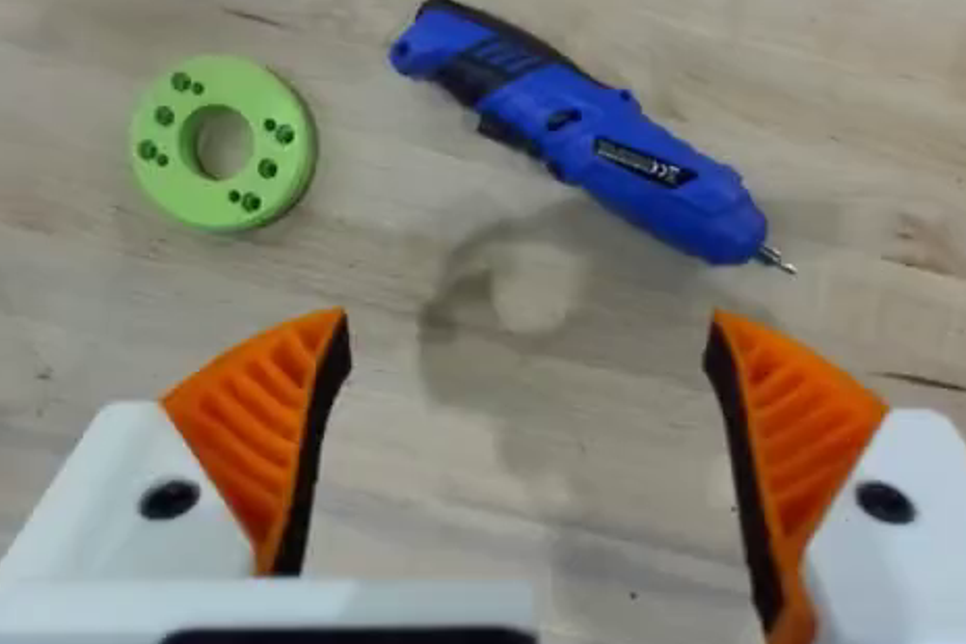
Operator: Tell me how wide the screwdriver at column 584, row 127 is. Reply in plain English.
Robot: To grasp the screwdriver at column 584, row 127, the gripper must open about 2.1 in.
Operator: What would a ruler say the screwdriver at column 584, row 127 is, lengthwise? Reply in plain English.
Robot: Along its longest axis, the screwdriver at column 584, row 127 measures 7.9 in.
